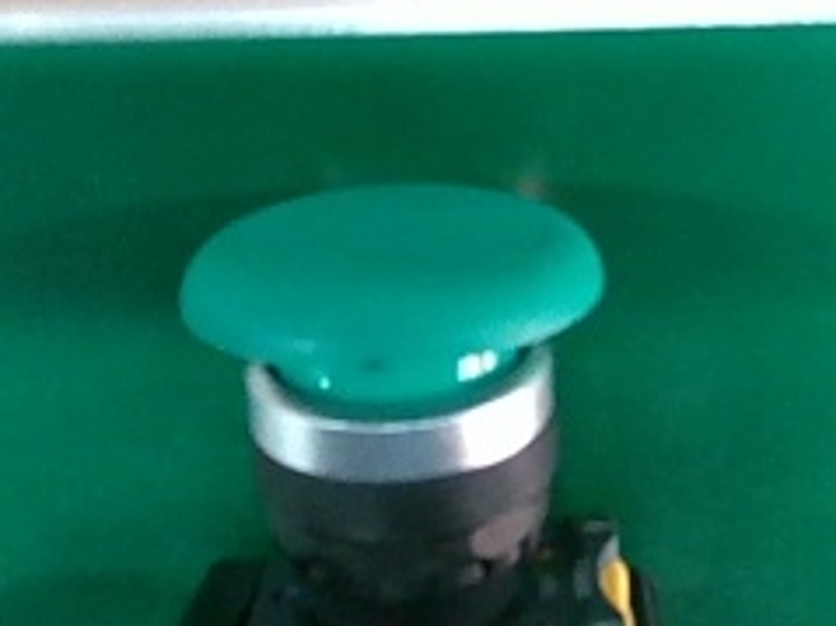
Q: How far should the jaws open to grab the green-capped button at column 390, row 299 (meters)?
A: 0.039 meters wide.
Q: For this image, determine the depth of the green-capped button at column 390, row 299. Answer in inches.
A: 4.9 inches from the camera.
